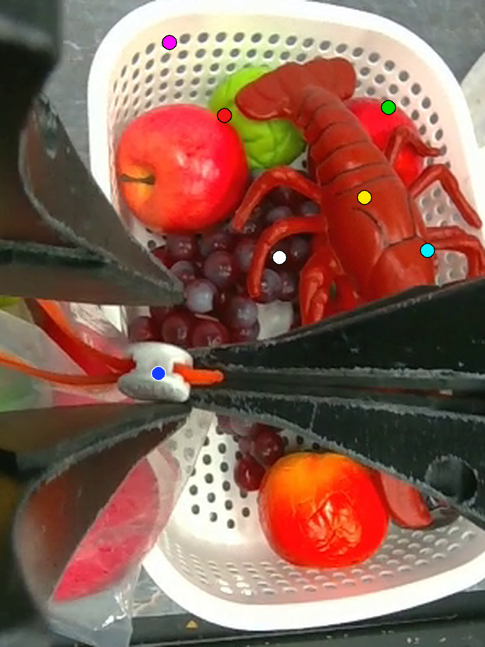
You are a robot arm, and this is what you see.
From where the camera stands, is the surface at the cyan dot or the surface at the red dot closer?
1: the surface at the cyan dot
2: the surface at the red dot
1

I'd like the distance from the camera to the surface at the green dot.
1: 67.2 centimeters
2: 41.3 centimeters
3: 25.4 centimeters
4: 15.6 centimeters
2

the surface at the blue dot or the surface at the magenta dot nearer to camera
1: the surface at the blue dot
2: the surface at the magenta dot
1

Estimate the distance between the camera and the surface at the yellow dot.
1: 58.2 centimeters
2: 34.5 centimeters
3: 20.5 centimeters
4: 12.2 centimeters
2

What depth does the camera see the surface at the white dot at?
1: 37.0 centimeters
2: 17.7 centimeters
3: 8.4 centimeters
1

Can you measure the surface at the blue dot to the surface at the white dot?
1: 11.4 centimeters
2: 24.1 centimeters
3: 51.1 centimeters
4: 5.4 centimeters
2

